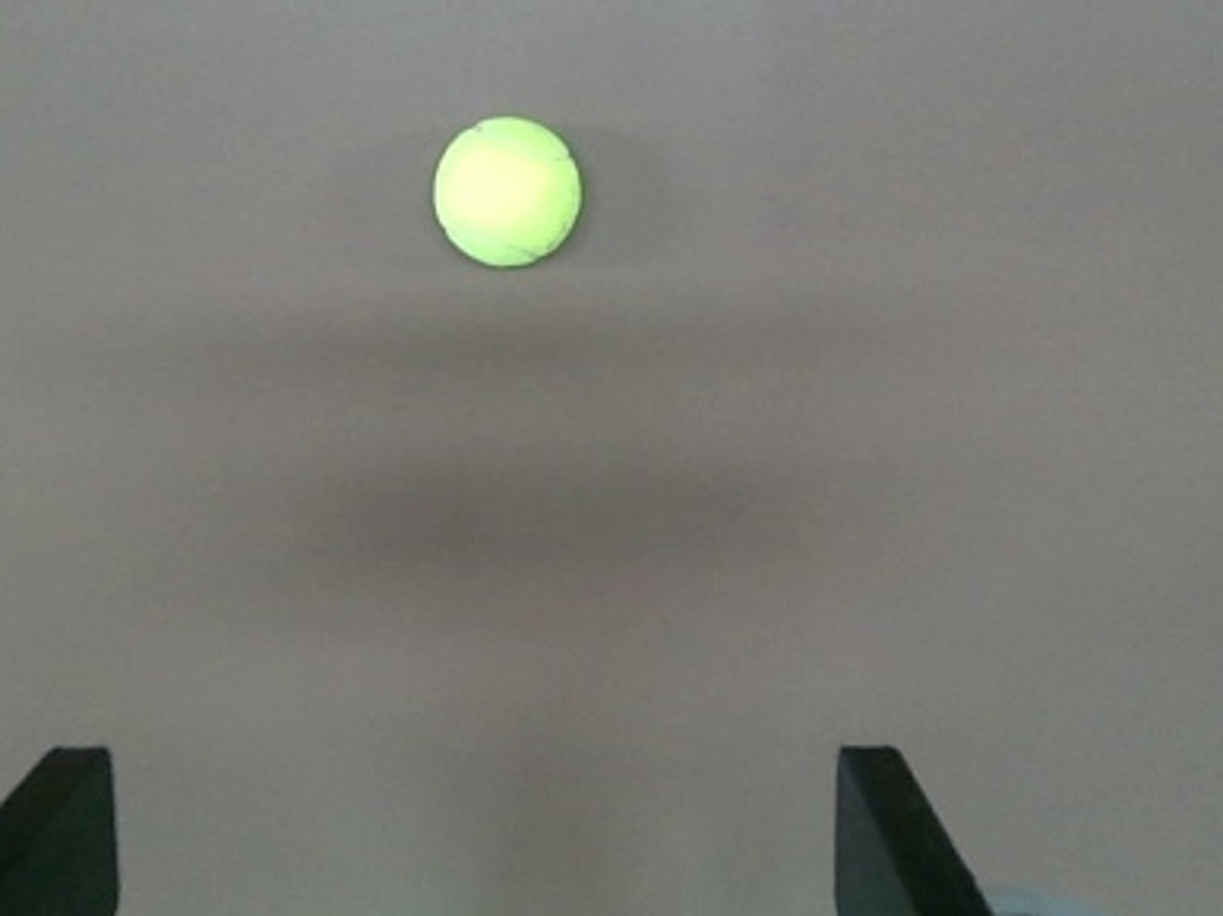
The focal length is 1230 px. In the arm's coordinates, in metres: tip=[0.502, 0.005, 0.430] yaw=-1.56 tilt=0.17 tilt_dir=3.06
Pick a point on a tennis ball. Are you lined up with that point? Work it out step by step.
Tennis ball: pixel (507, 181)
Where the gripper would land: (545, 225)
Gap right in the picture ~ -0.016 m
Gap up in the picture ~ 0.020 m
Picture right, in the arm's axes = (cos(yaw), sin(yaw)) = (cos(-1.56), sin(-1.56)) = (0.011, -1.000)
Picture up, in the arm's axes = (-sin(yaw), cos(yaw)) = (1.000, 0.011)
Move = gap right * picture right + gap up * picture up = -0.016 * (0.011, -1.000) + 0.020 * (1.000, 0.011) = (0.020, 0.016) m
Target = tip + move = (0.502, 0.005) + (0.020, 0.016) = (0.522, 0.021) m
Length of the move = sqrt(0.020**2 + 0.016**2) = 0.026 m
Lined up (within 0.02 m)? 0.026 >= 0.02, so no
